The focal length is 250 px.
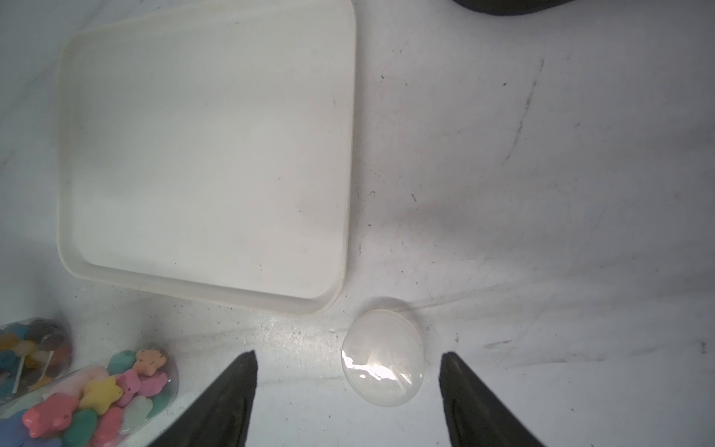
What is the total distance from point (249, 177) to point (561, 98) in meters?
0.211

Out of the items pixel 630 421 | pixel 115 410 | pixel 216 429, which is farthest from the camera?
pixel 115 410

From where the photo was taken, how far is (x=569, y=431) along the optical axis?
0.479 ft

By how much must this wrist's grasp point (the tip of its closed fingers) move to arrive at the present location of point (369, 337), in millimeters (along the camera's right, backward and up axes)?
(15, -83, -25)

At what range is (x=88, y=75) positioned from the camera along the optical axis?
248 mm

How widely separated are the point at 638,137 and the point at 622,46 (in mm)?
47

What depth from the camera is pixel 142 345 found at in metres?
0.244

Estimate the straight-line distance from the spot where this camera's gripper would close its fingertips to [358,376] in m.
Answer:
0.101

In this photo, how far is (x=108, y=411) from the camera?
18.4cm

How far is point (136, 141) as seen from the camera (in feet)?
0.760

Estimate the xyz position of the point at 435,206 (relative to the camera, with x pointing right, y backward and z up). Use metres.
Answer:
(0.058, -0.164, 0.010)

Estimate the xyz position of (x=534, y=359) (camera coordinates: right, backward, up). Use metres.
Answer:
(0.113, -0.150, -0.077)

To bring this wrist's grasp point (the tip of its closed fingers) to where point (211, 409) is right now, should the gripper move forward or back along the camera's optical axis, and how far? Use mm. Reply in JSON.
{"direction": "back", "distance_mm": 28}

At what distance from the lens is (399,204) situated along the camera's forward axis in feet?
0.558

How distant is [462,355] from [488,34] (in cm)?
18.8

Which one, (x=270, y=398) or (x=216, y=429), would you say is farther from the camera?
(x=270, y=398)

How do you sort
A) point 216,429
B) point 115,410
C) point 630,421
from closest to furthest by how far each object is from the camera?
point 216,429 → point 630,421 → point 115,410

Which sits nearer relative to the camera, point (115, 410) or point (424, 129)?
point (424, 129)

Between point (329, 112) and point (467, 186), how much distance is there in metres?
0.106

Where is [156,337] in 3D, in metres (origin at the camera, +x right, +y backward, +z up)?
(-0.182, -0.238, -0.101)

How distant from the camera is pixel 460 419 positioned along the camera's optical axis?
0.264 ft

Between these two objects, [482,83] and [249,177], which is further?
[249,177]

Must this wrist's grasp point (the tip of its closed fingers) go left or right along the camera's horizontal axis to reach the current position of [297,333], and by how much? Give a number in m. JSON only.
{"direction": "left", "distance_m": 0.039}

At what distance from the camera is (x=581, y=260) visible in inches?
5.61

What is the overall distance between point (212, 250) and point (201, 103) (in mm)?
115

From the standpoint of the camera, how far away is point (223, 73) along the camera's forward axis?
0.204 meters

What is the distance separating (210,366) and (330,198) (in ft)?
0.582
